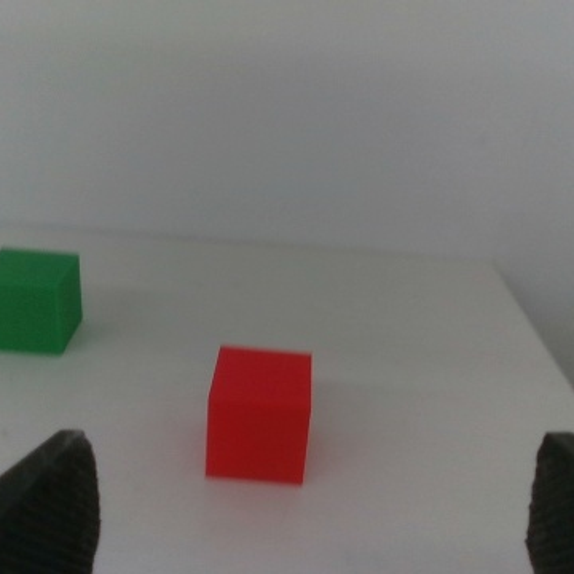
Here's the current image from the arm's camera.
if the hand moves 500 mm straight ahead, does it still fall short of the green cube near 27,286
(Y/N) N
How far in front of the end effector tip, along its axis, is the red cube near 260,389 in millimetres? roughly 219 mm
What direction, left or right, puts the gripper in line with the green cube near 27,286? left
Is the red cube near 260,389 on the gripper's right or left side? left
